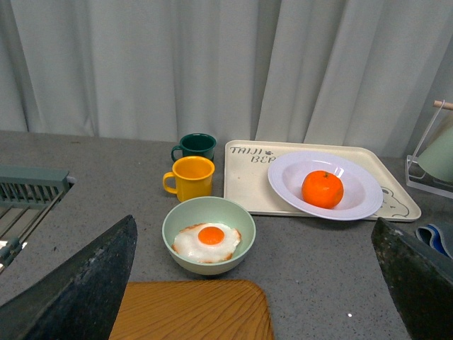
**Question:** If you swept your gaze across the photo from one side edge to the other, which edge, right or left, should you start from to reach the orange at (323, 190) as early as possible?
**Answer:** Right

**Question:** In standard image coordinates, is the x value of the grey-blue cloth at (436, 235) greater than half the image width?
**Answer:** Yes

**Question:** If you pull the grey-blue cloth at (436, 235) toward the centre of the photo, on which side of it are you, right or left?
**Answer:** Left

